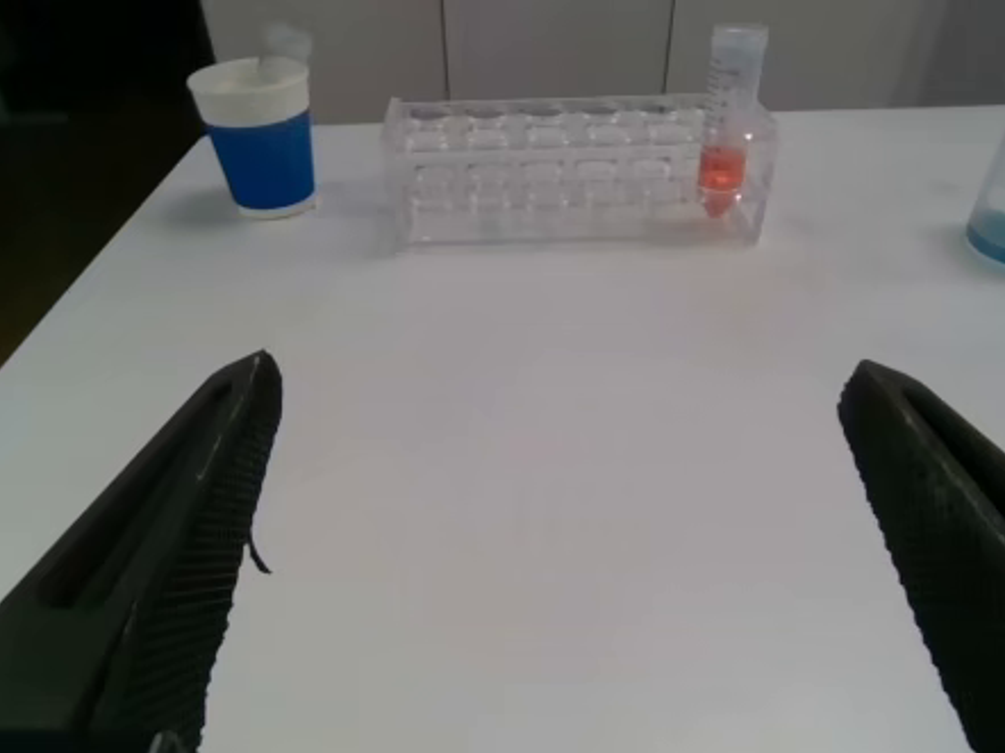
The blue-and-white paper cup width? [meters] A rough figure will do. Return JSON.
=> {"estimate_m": 0.06}
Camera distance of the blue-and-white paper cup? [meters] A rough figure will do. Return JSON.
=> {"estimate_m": 0.46}
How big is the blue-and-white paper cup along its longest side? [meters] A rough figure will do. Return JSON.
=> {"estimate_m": 0.11}
